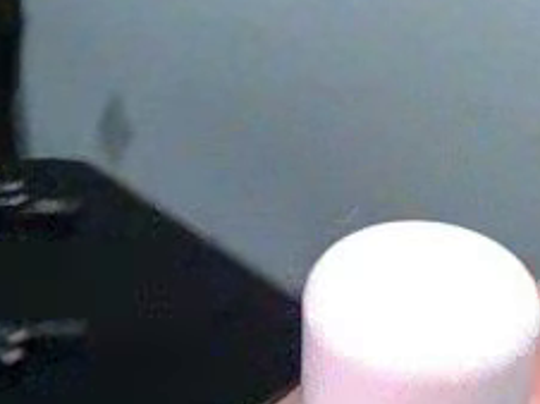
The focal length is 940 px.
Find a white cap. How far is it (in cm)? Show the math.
Pixel: (424, 316)
Edge pixels: (302, 357), (534, 357)
Size in the image = 534 − 302 = 232 px
Actual size ≈ 3.1 cm
Depth = focal length × actual size / size in the image = 940 × 3.1 / 232 = 12.6 cm
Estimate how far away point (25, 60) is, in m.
1.026
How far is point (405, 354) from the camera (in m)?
0.118
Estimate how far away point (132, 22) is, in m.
0.826
